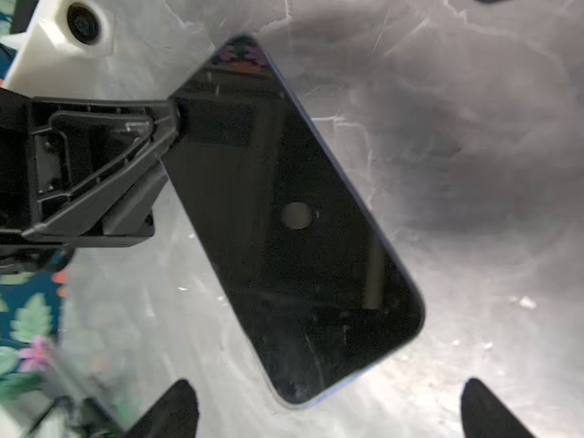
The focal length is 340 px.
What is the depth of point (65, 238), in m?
0.169
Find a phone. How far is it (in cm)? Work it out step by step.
Location: (323, 298)
Endpoints: (190, 78), (363, 369)
Size in pixels = √((363 - 190)² + (369 - 78)²) = 339 px
Actual size ≈ 14.3 cm
Distance = focal length · actual size / size in pixels = 340 · 14.3 / 339 = 14.3 cm
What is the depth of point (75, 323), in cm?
53.3
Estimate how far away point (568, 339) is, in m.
0.152
